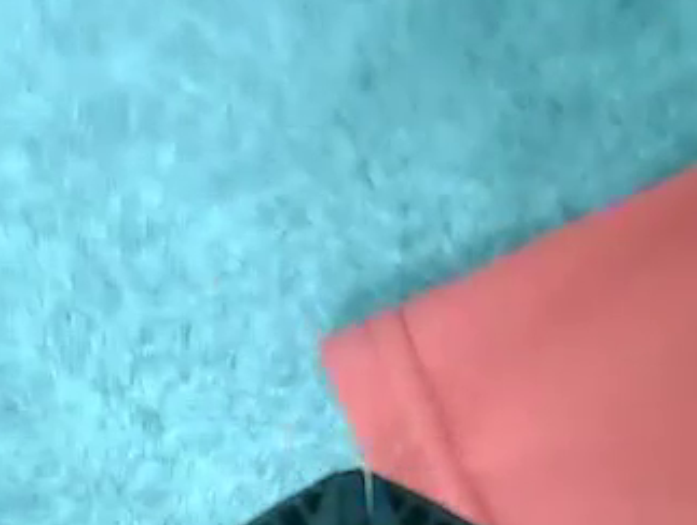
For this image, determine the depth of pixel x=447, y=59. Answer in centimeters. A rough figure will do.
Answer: 18 centimeters
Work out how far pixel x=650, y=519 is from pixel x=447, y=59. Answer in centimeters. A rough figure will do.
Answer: 9 centimeters
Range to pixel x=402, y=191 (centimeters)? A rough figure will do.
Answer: 19 centimeters
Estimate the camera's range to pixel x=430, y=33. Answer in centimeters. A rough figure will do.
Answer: 18 centimeters
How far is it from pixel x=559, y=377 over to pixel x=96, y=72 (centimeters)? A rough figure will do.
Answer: 11 centimeters
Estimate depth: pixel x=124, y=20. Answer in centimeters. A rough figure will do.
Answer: 19 centimeters
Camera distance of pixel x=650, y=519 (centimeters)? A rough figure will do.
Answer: 18 centimeters
